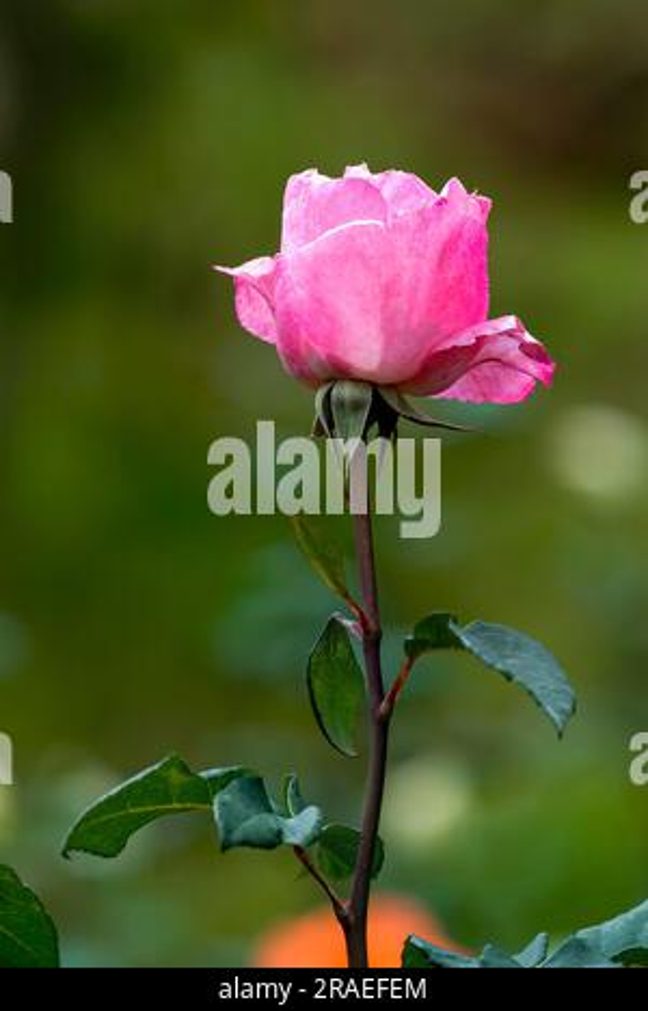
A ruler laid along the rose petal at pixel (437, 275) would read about 4.6 cm.
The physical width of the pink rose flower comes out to 7.6 cm.
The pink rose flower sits 72.4 cm from the camera.
